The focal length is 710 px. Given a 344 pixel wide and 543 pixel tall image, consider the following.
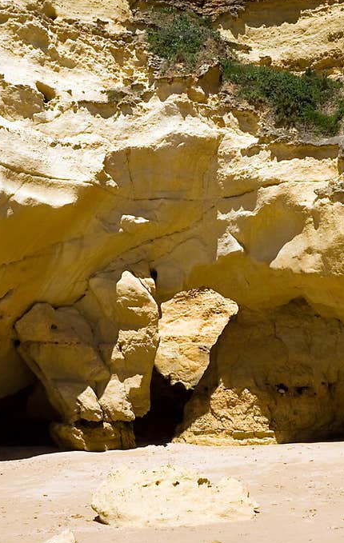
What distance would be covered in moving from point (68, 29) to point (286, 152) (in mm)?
4655

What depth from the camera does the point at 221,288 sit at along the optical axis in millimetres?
13972

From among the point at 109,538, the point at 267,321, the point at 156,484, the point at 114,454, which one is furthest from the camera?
the point at 267,321

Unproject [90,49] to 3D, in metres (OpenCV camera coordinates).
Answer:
(-1.53, -4.21, 13.61)

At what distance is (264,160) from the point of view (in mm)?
13273

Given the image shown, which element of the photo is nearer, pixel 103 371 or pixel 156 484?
pixel 156 484

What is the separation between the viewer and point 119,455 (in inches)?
438

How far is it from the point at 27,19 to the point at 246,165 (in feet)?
15.5

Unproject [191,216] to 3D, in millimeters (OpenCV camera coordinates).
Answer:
(379, -1044, 13434)

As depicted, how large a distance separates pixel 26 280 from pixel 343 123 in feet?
21.7

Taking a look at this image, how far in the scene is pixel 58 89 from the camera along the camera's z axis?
12817 millimetres

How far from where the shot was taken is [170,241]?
44.2 ft

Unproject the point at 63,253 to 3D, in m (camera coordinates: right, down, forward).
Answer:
(-1.88, -0.32, 12.52)

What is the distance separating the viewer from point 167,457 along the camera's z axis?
10585 millimetres

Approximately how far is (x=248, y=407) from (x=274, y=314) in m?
1.95

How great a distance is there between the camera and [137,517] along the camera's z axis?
18.4ft

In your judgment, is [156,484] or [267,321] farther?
[267,321]

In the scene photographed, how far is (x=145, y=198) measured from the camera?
13.1 m

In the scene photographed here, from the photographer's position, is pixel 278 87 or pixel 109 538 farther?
pixel 278 87

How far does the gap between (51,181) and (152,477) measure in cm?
676

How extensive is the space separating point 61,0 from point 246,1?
14.6 feet

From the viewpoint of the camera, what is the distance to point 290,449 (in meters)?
10.8

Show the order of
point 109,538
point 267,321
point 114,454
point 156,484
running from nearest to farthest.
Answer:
point 109,538 < point 156,484 < point 114,454 < point 267,321
